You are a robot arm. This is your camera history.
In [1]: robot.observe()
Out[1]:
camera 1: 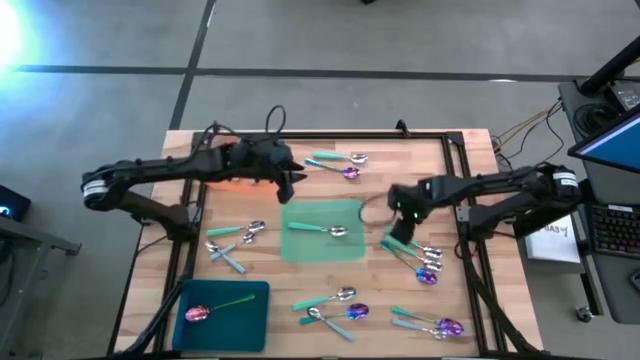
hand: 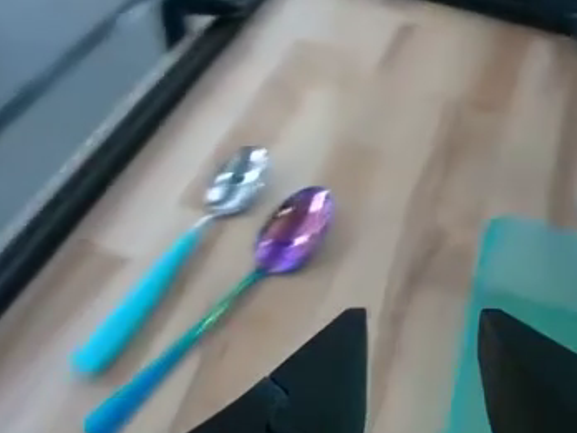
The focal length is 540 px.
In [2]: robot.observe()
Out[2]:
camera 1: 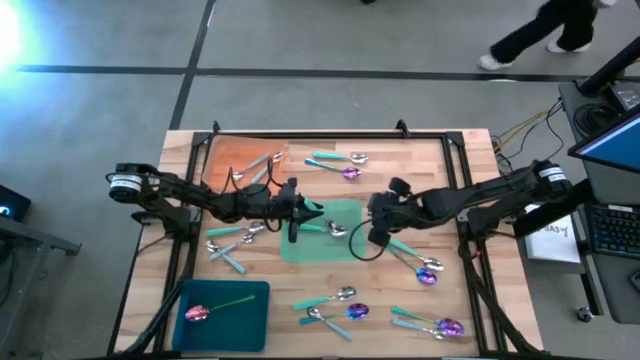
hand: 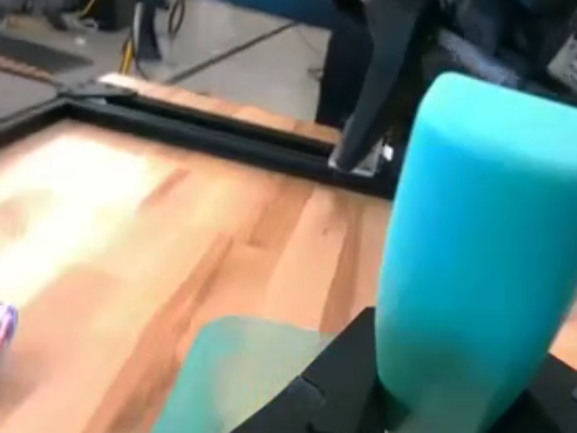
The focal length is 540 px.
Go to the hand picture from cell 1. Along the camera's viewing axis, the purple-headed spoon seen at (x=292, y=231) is 36.7 cm out.
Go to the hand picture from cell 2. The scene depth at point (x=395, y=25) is 23.8 cm.
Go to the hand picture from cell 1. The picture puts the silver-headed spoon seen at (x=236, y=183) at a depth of 40.3 cm.
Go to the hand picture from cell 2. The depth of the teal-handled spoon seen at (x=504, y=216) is 5.2 cm.
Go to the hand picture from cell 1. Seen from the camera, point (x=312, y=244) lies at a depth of 36.6 cm.
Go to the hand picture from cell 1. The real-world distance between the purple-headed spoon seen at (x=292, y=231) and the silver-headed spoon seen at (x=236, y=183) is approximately 6.4 cm.
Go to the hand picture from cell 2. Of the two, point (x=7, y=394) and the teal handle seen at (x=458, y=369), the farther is point (x=7, y=394).
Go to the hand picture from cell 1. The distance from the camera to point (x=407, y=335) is 33.5 cm.
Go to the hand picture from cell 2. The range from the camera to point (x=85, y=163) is 52.4 cm.
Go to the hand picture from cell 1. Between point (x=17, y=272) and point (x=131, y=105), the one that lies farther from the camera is point (x=131, y=105).
